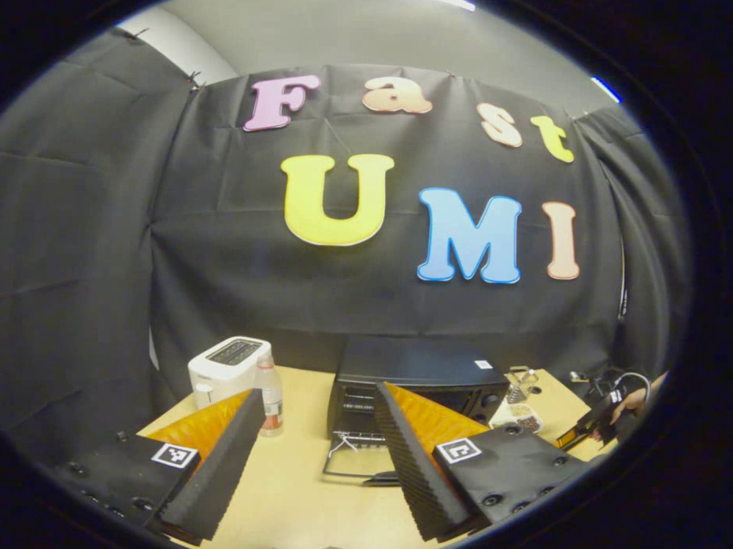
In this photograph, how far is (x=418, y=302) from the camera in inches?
30.13

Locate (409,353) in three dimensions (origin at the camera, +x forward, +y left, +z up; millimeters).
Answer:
(556, -107, -206)

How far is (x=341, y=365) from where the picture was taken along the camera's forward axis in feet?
1.568

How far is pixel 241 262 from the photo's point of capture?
0.742 meters

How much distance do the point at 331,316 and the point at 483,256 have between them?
535 millimetres

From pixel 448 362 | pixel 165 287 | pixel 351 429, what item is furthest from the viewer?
pixel 165 287

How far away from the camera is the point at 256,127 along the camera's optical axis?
0.730 metres

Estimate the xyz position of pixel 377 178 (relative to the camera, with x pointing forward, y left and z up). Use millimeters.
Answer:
(731, -46, 334)

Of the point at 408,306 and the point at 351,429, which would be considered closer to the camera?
the point at 351,429

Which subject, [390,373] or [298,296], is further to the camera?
[298,296]

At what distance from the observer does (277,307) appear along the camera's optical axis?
2.522ft

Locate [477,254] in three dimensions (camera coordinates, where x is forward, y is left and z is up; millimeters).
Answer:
(749, -359, 71)

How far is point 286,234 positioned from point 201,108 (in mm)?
819

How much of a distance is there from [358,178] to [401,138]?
230 mm

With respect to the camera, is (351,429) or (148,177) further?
(148,177)

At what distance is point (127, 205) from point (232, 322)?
61.2 cm

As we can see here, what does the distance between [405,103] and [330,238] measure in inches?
26.27

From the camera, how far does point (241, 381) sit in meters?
0.444

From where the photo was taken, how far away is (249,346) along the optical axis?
57.8 cm

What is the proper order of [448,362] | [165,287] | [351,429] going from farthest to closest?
[165,287], [448,362], [351,429]

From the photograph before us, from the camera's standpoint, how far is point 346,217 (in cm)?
76.0

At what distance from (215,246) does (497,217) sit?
37.32 inches

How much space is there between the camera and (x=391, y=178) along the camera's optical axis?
740 mm
